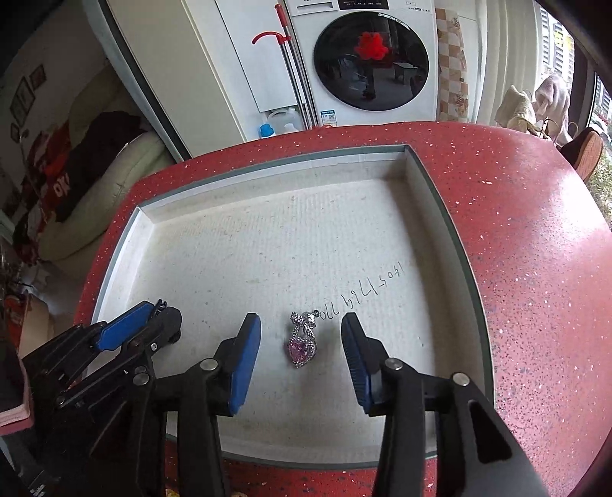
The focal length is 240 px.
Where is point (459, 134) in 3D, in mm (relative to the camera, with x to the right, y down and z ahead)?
(201, -160, 214)

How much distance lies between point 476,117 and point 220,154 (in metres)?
1.266

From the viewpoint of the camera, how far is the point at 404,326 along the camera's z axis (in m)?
0.127

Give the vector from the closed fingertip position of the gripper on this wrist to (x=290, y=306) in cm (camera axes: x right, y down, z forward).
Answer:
(-0.7, -0.7, 2.3)

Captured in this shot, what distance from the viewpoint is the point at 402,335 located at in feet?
0.410

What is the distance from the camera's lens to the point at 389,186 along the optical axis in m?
0.187

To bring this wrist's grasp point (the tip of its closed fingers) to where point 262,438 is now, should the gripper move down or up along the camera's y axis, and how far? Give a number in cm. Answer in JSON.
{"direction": "down", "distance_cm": 7.1}

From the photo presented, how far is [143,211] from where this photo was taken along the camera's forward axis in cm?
22.6

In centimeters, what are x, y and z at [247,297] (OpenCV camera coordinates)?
(-3.7, 2.6, 16.4)

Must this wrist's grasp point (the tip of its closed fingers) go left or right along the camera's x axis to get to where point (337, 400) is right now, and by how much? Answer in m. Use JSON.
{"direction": "right", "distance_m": 0.020}

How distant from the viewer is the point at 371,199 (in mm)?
183

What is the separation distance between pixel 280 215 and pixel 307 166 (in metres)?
0.048

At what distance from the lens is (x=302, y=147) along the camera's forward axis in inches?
10.15

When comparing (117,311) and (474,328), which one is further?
(117,311)

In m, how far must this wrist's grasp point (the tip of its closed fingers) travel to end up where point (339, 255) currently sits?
0.060

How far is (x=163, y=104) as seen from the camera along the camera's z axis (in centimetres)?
61.9

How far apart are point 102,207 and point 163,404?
87.3 centimetres

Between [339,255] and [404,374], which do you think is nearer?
[404,374]

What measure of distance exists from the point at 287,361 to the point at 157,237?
200 millimetres

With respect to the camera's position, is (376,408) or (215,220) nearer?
(376,408)

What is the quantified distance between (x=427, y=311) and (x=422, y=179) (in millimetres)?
94

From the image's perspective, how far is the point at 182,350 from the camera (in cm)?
15.3

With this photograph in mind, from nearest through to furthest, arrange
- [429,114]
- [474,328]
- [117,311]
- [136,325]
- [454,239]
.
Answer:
[474,328], [454,239], [136,325], [117,311], [429,114]

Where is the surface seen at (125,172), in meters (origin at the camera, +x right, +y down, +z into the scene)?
(-0.607, -0.307, 0.610)

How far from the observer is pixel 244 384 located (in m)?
0.082

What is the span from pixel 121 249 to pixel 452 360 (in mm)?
300

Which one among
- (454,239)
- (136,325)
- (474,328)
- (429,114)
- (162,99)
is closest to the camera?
(474,328)
